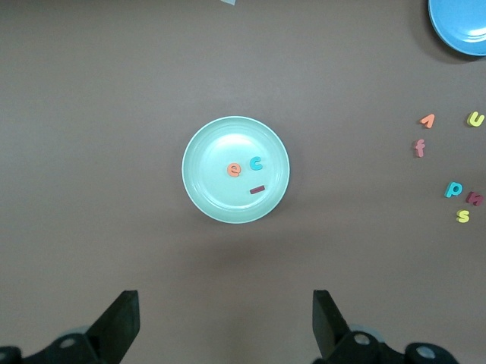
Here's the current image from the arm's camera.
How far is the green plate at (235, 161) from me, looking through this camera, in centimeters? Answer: 55.4
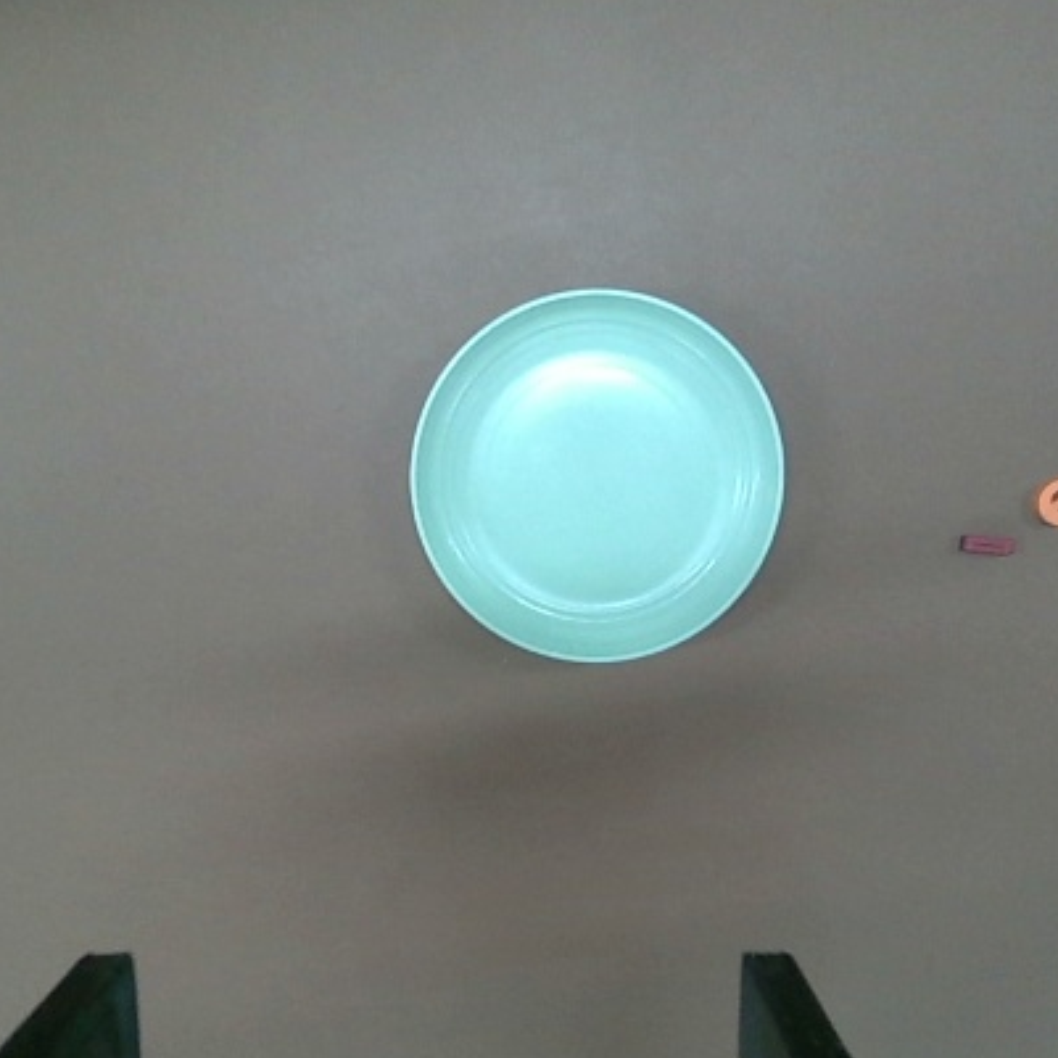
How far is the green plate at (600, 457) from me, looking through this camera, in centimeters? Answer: 55.7
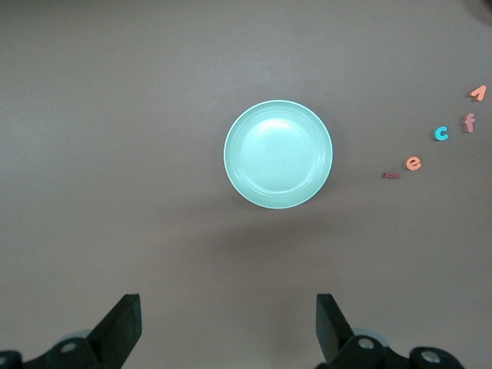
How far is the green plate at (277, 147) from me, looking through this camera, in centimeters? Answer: 55.6
